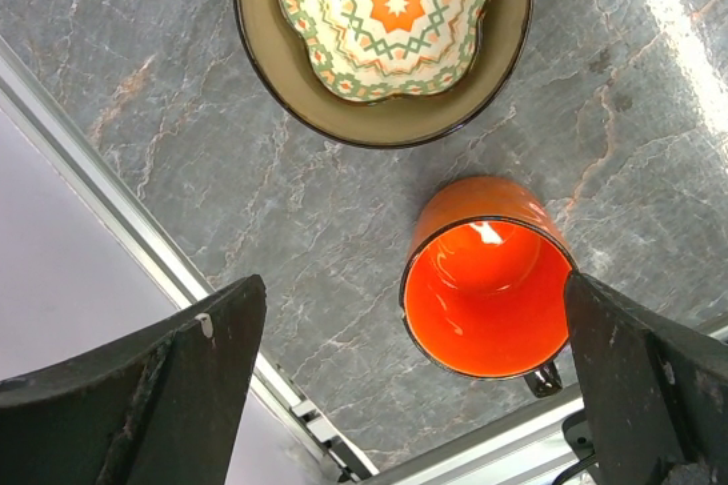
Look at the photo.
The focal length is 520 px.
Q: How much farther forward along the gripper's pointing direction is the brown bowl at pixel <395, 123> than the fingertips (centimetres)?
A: roughly 11.5 centimetres
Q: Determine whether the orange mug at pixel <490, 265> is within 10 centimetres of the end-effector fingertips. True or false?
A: false
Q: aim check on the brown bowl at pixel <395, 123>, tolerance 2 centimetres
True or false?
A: false
